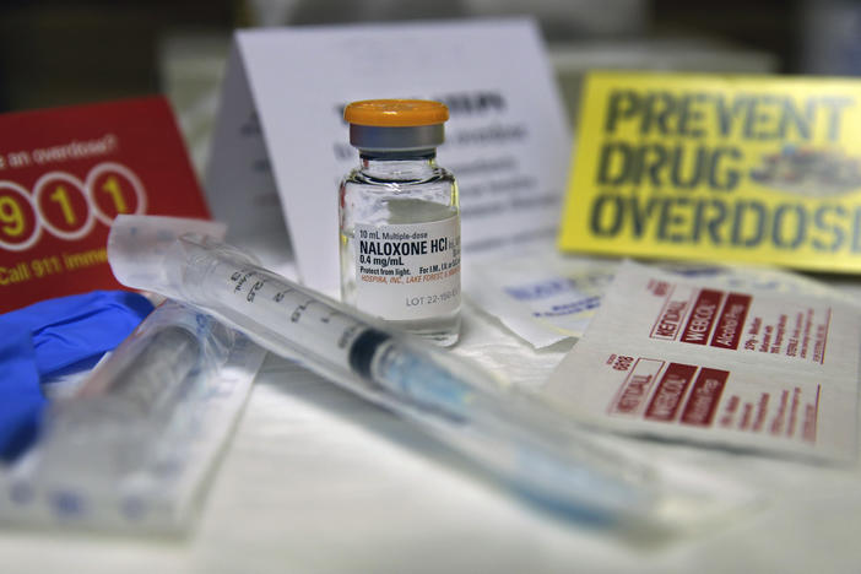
> What would the clear glass vial at pixel (400,220) measure tip to tip?
1.9in
> The white printed pamphlet at pixel (388,63): how wide?
3.8in
> Calculate the distance from the white printed pamphlet at pixel (388,63) to the syringe at pixel (391,371).
5.2in
> How wide is the syringe at pixel (391,371), so I know how far to open the claw?
0.5in
> Is the breadth of the clear glass vial at pixel (400,220) smaller than 0.5in? (yes/no)
no
> Measure the width of the vial label at pixel (409,269) from the image.
0.9in
> Depth to the white printed pamphlet at pixel (388,63), please.
13.0in
> Along whichever side is longest, how long is the orange vial cap at pixel (395,113)?
0.8in
